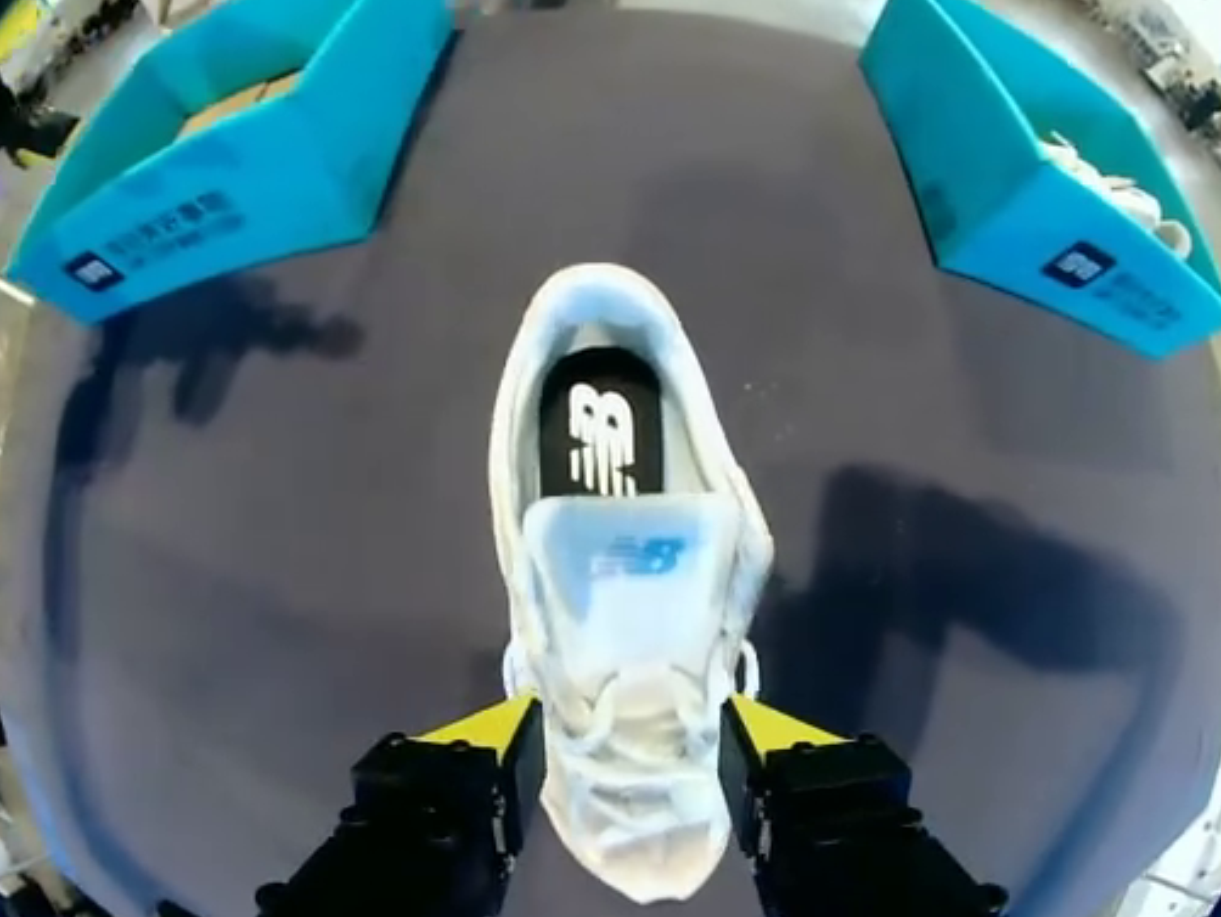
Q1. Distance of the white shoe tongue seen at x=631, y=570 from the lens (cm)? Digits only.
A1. 15.2

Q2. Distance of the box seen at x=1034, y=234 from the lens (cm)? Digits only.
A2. 23.4

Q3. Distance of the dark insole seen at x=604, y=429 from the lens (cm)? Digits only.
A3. 23.3

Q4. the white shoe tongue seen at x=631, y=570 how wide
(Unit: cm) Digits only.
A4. 5.6

